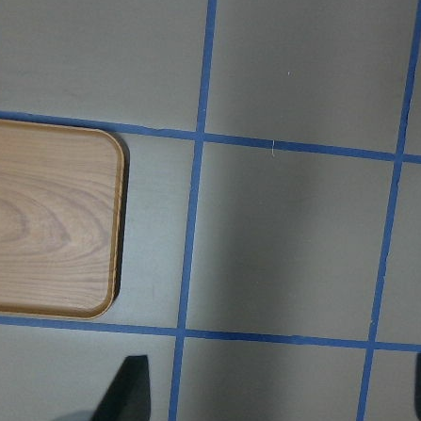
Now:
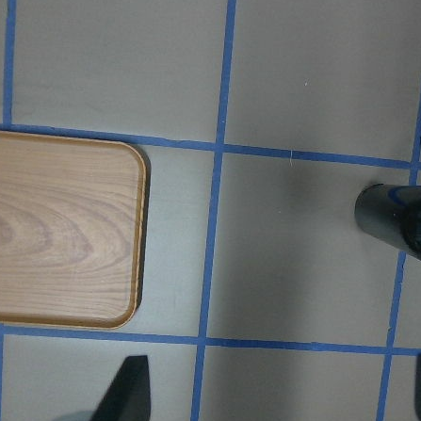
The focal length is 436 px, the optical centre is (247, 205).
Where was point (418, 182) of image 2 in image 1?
[402, 174]
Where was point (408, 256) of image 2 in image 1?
[391, 249]
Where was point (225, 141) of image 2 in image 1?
[206, 130]
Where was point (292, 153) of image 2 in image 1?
[274, 143]
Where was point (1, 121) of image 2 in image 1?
out of view
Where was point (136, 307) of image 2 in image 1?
[113, 297]
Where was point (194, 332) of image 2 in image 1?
[173, 324]
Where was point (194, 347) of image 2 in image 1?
[173, 338]
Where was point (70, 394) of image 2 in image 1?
[47, 384]
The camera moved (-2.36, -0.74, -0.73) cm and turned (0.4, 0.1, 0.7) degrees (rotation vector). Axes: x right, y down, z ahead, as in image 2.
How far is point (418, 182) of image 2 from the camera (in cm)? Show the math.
In image 1: (402, 174)
Lens distortion: small
Without the rotation = (402, 174) rotated by (-0.4, -0.1, -0.7) degrees = (401, 175)
Shift in x = 401 - 418 = -17 px
Pixels from centre = 401 - 247 = 154 px
Depth = (focal length * move right - pixels from centre * move ahead) / shift = (436 * (-2.36) - 154 * (-0.73)) / (-17) = (-1028.96 - (-112.42)) / (-17) = -916.54 / (-17) = 53.9 cm
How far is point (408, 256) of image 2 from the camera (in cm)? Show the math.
In image 1: (391, 249)
Lens distortion: small
Without the rotation = (391, 249) rotated by (-0.4, -0.1, -0.7) degrees = (391, 250)
Shift in x = 391 - 408 = -17 px
Pixels from centre = 391 - 247 = 144 px
Depth = (focal length * move right - pixels from centre * move ahead) / shift = (436 * (-2.36) - 144 * (-0.73)) / (-17) = (-1028.96 - (-105.12)) / (-17) = -923.84 / (-17) = 54.3 cm
